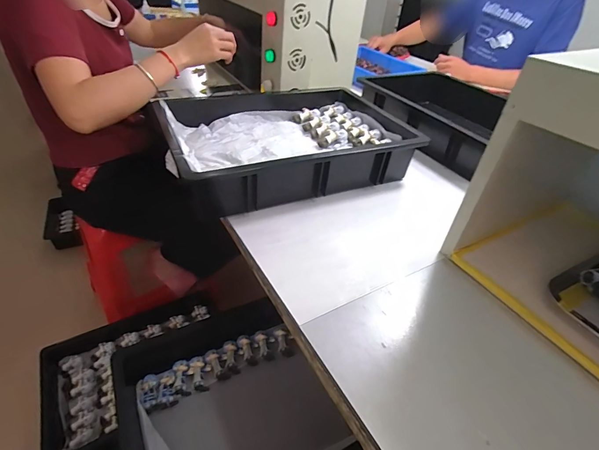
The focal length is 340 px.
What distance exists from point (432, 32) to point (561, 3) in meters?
0.43

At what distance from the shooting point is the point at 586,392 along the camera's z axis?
355 mm

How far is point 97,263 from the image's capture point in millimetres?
1065

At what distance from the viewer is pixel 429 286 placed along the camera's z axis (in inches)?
18.05

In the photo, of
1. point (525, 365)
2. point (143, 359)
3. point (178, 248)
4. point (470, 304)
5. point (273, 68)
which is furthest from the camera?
point (178, 248)

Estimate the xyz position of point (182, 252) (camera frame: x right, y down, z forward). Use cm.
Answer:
(-37.4, 8.7, 107.4)

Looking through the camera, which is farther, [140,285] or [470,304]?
[140,285]

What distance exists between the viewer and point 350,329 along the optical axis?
0.39 meters

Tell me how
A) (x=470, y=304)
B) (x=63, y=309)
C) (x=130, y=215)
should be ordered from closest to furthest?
(x=470, y=304)
(x=130, y=215)
(x=63, y=309)

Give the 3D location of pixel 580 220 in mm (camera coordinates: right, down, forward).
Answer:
(453, -7, 540)

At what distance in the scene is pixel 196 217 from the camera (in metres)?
0.98

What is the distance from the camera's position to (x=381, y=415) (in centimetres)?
32.6

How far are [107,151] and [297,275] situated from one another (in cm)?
75.2

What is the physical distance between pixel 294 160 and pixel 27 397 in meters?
1.68

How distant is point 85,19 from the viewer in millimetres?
724

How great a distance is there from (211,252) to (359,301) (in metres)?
0.75

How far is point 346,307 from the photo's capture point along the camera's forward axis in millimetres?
419

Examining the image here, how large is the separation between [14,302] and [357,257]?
1717mm

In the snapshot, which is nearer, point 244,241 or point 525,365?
point 525,365

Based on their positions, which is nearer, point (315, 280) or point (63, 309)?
point (315, 280)

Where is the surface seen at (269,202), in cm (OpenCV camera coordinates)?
(-5.0, -3.8, 56.3)

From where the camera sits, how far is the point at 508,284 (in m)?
0.45

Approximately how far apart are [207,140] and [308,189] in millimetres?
238
